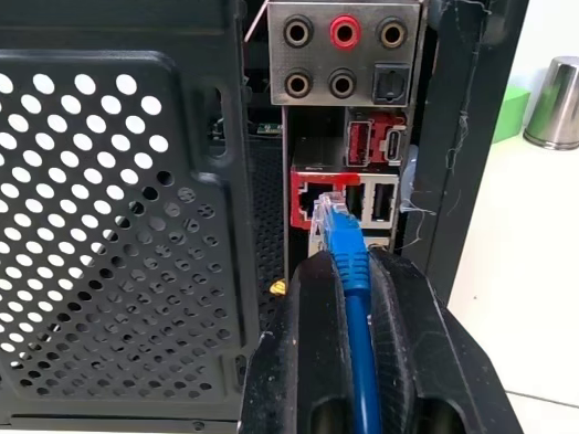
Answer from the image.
closer: the spot at x=151, y=390 or the red-framed port at pixel x=314, y=194: The red-framed port at pixel x=314, y=194.
the spot at x=396, y=356 distance to camera: 2.5 in.
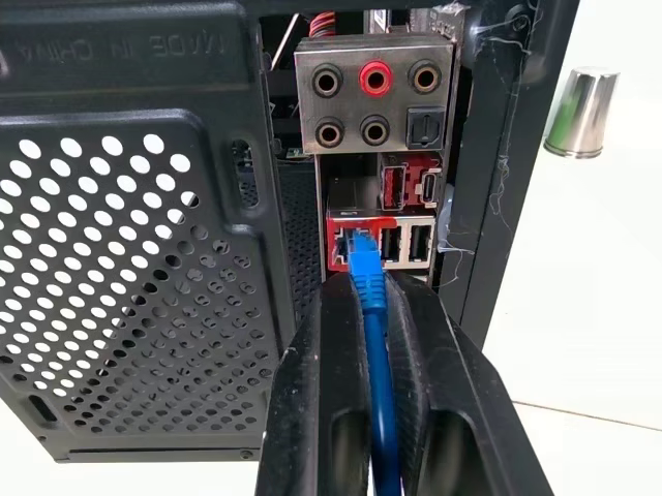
closer: the spot at x=142, y=114 or the spot at x=36, y=402: The spot at x=142, y=114.
the spot at x=434, y=73 distance to camera: 3.7 in.
